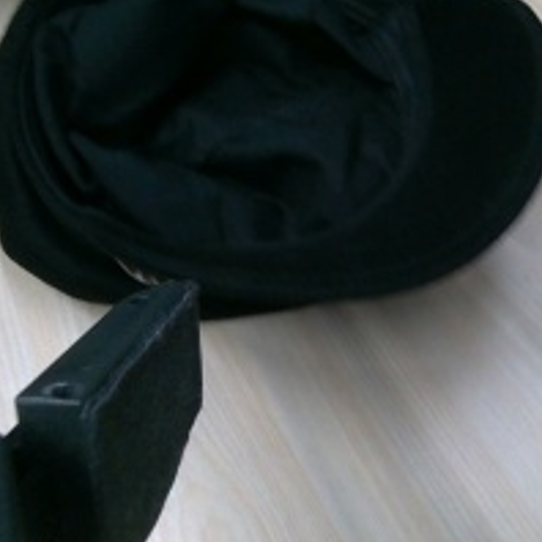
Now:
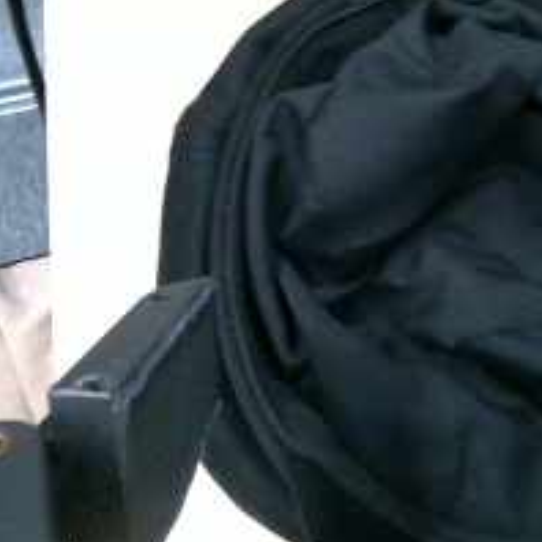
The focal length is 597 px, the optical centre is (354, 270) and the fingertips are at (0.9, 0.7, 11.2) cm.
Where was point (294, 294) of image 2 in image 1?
[83, 146]
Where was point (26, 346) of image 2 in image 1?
out of view
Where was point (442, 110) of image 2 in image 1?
[160, 9]
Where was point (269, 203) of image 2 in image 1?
[52, 92]
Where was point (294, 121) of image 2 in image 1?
[61, 36]
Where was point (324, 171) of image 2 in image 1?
[86, 59]
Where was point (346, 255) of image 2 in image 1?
[119, 120]
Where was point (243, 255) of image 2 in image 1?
[39, 126]
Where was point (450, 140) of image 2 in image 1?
[172, 28]
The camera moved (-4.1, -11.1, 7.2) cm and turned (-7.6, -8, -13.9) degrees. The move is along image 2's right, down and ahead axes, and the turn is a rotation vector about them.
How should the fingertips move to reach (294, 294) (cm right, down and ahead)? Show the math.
In image 1: (83, 146)
Lens distortion: small
Without the rotation = (83, 146) rotated by (7.6, 8, 13.9) degrees = (214, 17)
Parallax in y = 17 − 294 = -277 px
Pixels from centre = 17 − 270 = -253 px
Depth = (focal length × move down − pixels from centre × move ahead) ÷ parallax = (597 × (-11.1) − (-253) × 7.2) ÷ (-277) = (-6626.7 − (-1821.6)) ÷ (-277) = -4805.1 ÷ (-277) = 17.3 cm
Right of the camera = (x − centre x) × depth ÷ focal length = (294 − 354) × 17.3 ÷ 597 = -1.7 cm
Down from the camera = (y − centre y) × depth ÷ focal length = (294 − 270) × 17.3 ÷ 597 = 0.7 cm
From the fingertips = (right, down, depth) − fingertips = (-1.7, 0.7, 17.3) − (0.9, 0.7, 11.2) = (-2.6, 0.0, 6.1) cm
If I closed now, would that point be between the fingertips? no
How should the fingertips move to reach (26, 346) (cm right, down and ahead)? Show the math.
In image 1: out of view, so can't triangulate
Estimated depth ≈ 30.0 cm
Right of the camera ≈ -16.7 cm
Down from the camera ≈ 3.8 cm
From the fingertips = (right, down, depth) − fingertips = (-16.7, 3.8, 30.0) − (0.9, 0.7, 11.2) = (-17.6, 3.1, 18.8) cm
If I closed now, would that point be between the fingertips? no
